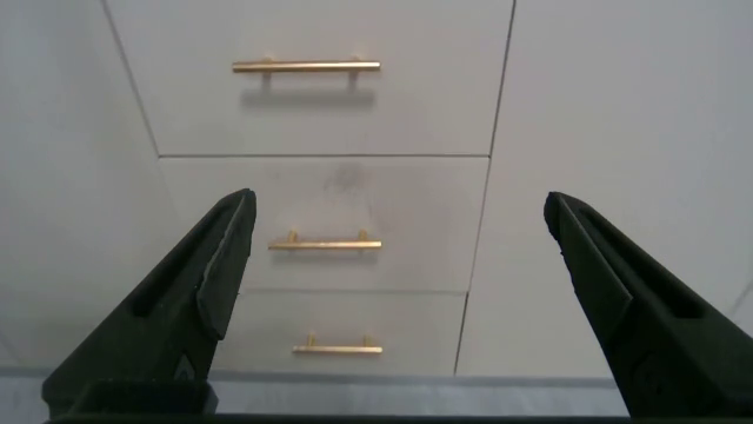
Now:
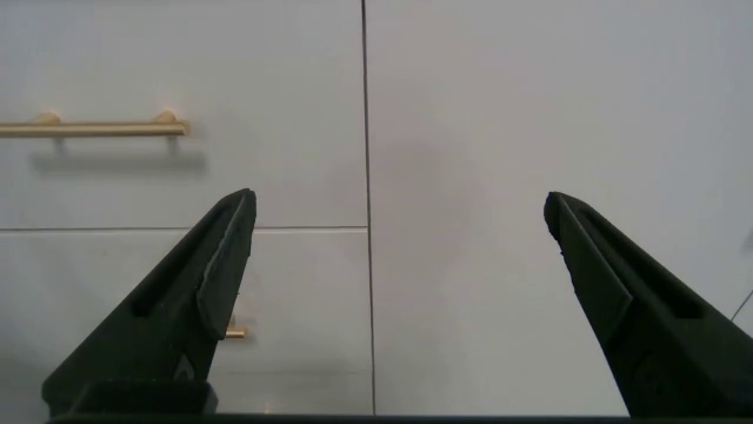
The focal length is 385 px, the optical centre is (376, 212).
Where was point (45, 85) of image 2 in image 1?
[276, 34]
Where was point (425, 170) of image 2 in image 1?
[537, 108]
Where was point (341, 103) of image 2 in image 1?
[488, 52]
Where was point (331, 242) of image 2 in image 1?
[454, 168]
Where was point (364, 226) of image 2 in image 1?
[487, 156]
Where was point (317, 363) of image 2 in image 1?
[416, 285]
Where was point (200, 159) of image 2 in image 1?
[371, 95]
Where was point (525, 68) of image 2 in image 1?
[624, 27]
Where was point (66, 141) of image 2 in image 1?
[272, 76]
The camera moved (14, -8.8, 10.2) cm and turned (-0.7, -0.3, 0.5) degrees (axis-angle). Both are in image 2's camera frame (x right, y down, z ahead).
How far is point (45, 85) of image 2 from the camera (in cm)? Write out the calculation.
In image 1: (276, 34)
Lens distortion: small
Corrected for the turn = (276, 34) rotated by (0.7, 0.3, -0.5) degrees = (276, 29)
Disparity in x = 276 − 45 = 231 px
Pixels from centre = 276 − 376 = -100 px
Depth = (focal length × move right − pixels from centre × move ahead) / disparity = (385 × 14 − (-100) × 10.2) / 231 = (5390 − (-1020)) / 231 = 6410 / 231 = 27.7 cm
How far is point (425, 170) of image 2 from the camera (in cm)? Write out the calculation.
In image 1: (537, 108)
Lens distortion: small
Corrected for the turn = (537, 108) rotated by (0.7, 0.3, -0.5) degrees = (539, 101)
Disparity in x = 539 − 425 = 114 px
Pixels from centre = 539 − 376 = 163 px
Depth = (focal length × move right − pixels from centre × move ahead) / disparity = (385 × 14 − 163 × 10.2) / 114 = (5390 − 1662.6) / 114 = 3727.4 / 114 = 32.7 cm
